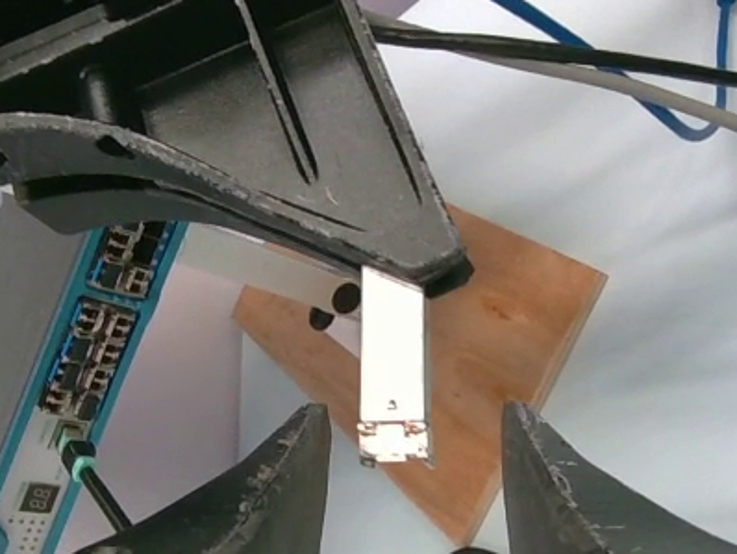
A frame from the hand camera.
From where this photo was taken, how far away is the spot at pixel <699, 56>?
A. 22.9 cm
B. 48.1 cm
B. 48.1 cm
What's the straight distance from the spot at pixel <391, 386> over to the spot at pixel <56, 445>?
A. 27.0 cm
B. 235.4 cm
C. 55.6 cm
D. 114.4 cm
A. 27.0 cm
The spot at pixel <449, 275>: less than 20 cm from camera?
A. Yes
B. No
A. Yes
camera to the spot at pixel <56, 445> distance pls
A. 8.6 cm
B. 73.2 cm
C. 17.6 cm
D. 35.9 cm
D. 35.9 cm
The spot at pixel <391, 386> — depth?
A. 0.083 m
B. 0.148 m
B. 0.148 m
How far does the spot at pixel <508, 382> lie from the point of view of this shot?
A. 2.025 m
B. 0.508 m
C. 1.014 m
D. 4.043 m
B. 0.508 m
